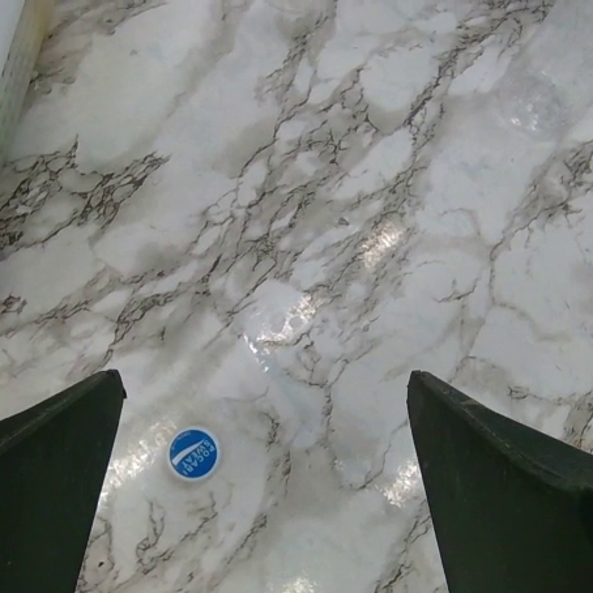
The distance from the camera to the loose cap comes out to 10 inches.
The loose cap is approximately 1 inch in width.
